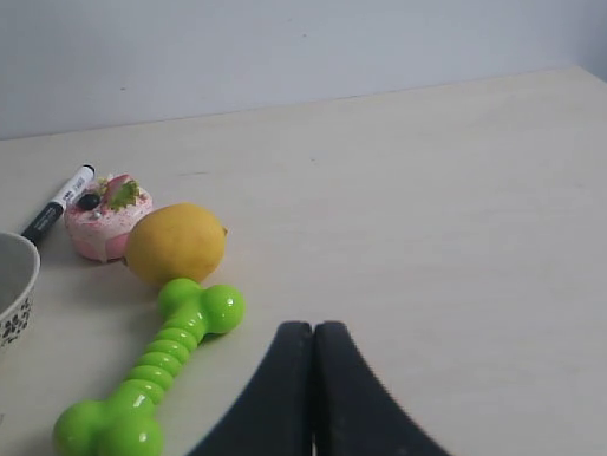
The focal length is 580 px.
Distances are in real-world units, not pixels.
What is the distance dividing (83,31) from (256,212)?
0.952 ft

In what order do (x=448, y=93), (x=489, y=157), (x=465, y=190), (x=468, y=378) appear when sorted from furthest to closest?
(x=448, y=93), (x=489, y=157), (x=465, y=190), (x=468, y=378)

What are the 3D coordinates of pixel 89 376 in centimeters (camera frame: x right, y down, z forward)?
(-13.0, 9.0, 36.1)

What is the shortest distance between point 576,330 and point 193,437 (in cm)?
23.5

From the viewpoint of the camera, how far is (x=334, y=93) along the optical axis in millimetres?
681

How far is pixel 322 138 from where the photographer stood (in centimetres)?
60.1

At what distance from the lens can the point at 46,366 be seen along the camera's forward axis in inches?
14.60

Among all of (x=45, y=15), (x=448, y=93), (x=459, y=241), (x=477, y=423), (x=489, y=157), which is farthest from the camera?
(x=448, y=93)

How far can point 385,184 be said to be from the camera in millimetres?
515

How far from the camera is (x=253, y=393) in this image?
0.089 metres

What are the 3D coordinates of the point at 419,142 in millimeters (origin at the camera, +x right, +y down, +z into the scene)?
(116, -85, 577)

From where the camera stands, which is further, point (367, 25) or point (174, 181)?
point (367, 25)

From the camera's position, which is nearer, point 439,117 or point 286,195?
point 286,195

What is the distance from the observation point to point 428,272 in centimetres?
41.4

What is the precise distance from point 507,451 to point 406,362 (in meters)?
0.073

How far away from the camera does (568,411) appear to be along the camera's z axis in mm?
314

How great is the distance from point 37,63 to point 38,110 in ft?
0.181

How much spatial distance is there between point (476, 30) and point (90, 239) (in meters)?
0.478

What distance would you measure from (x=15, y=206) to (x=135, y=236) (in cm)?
20.6

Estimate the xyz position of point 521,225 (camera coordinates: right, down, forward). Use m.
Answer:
(0.168, -0.002, 0.450)

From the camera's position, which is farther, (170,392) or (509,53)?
(509,53)

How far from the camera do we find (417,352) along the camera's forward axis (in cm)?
35.4

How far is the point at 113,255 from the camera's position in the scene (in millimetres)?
449
